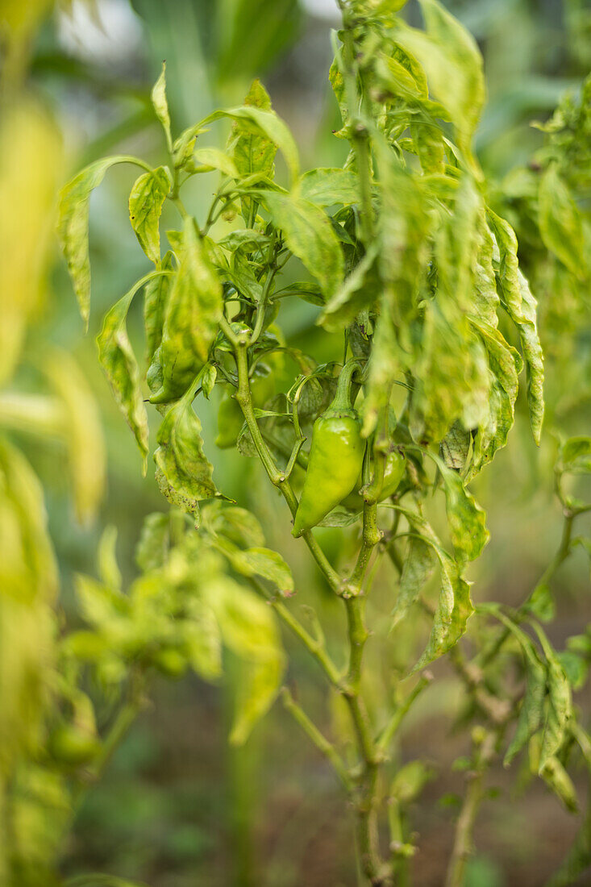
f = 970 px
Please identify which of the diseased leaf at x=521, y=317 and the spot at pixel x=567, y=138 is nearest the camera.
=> The diseased leaf at x=521, y=317, it seems.
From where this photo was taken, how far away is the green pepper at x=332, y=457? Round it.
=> Its depth is about 39 cm.
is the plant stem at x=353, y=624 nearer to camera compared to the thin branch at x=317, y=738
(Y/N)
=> Y.
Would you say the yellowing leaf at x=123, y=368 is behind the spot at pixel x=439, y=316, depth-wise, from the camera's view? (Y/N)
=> Y.
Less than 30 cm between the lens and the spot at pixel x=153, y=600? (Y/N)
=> N.
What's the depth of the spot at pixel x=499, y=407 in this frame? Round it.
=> 42 cm or so.
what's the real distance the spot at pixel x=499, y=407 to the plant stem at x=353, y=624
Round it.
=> That's roughly 12 cm.
